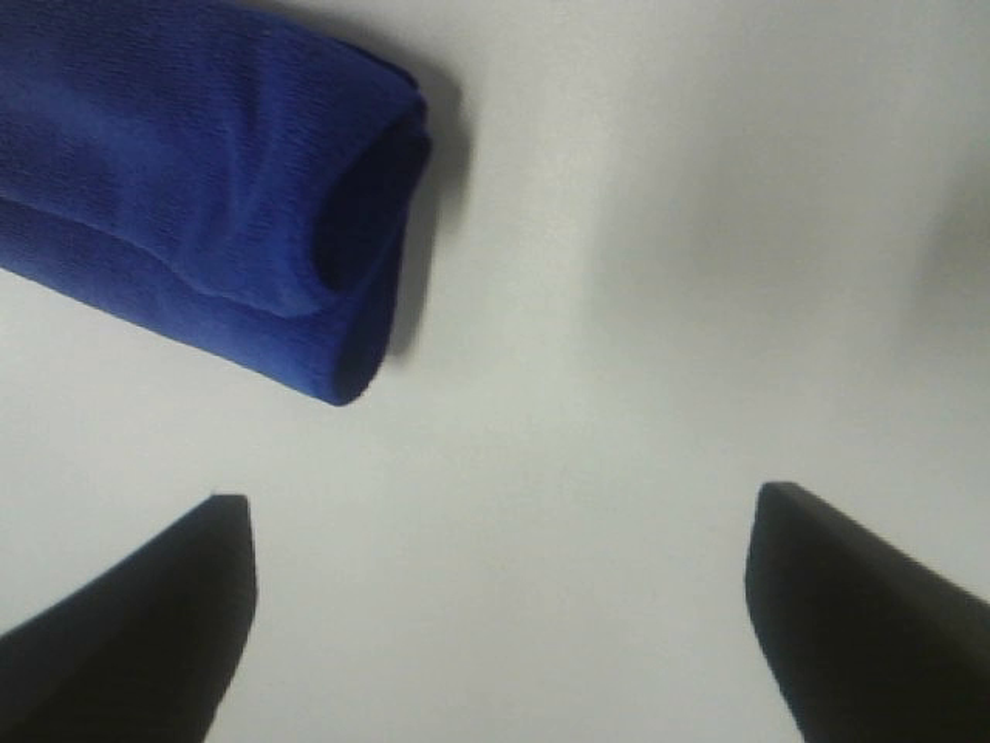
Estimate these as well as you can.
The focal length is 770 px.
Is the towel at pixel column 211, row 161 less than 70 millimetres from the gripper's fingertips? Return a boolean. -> False
